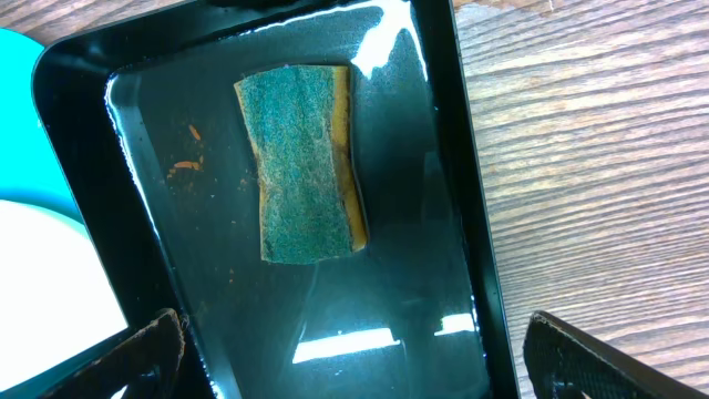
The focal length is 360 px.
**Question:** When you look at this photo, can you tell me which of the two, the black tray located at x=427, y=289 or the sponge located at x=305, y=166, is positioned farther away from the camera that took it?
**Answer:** the black tray

